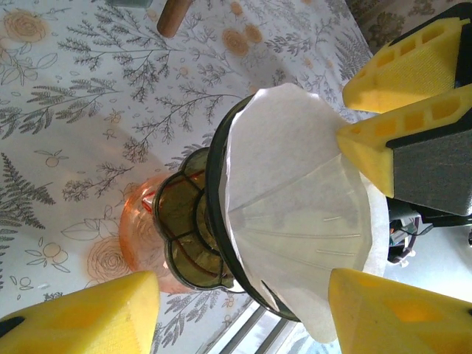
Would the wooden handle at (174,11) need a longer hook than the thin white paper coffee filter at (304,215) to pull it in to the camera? yes
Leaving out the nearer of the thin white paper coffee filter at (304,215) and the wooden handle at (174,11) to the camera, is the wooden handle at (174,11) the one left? yes
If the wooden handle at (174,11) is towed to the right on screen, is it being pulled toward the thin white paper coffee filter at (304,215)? yes
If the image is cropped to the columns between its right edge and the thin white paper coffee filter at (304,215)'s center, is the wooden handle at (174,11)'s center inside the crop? no
